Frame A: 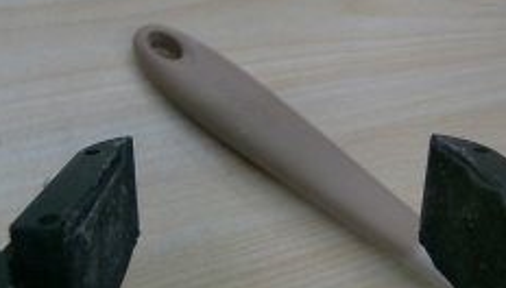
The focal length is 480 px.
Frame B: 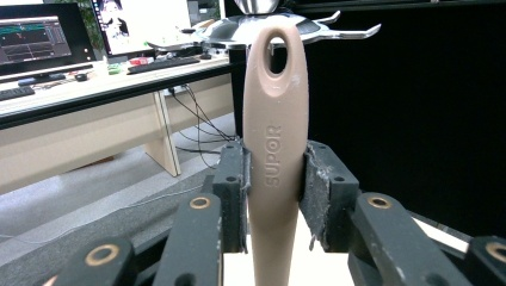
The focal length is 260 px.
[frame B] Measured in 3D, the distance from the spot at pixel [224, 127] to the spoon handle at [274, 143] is 212.8 cm.
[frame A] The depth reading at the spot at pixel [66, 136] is 15.6 cm.
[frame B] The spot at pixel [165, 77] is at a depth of 111.0 cm.
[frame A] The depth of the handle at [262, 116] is 16.7 cm.
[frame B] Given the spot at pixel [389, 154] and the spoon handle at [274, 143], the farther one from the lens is the spot at pixel [389, 154].
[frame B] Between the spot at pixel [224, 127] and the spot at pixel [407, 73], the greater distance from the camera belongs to the spot at pixel [224, 127].
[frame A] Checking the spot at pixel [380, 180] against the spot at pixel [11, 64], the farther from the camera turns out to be the spot at pixel [380, 180].
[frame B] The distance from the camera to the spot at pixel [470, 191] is 91.3 cm.
